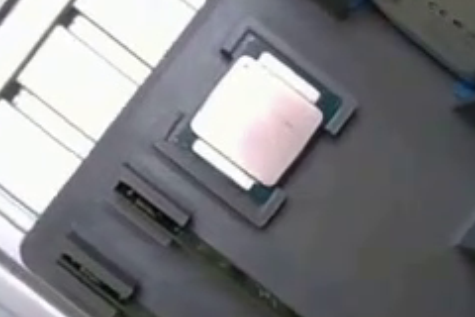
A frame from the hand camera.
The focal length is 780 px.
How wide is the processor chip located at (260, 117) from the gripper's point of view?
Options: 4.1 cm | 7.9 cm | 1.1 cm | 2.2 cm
4.1 cm
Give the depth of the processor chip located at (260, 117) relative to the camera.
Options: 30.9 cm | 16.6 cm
30.9 cm
